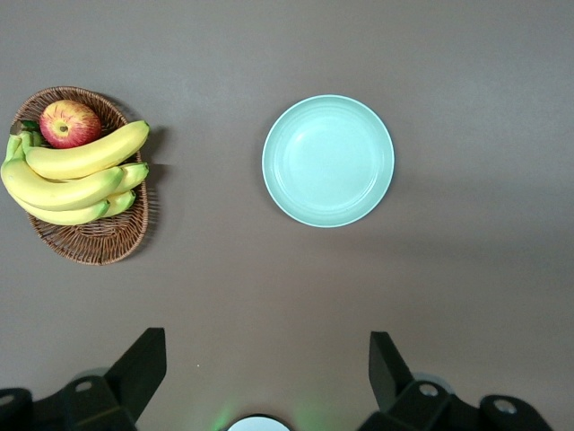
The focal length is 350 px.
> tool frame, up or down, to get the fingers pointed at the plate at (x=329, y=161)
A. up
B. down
A
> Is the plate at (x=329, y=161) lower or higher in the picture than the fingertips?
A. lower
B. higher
B
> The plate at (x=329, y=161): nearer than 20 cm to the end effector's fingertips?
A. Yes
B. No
B
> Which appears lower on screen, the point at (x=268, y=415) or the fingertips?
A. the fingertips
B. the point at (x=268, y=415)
B
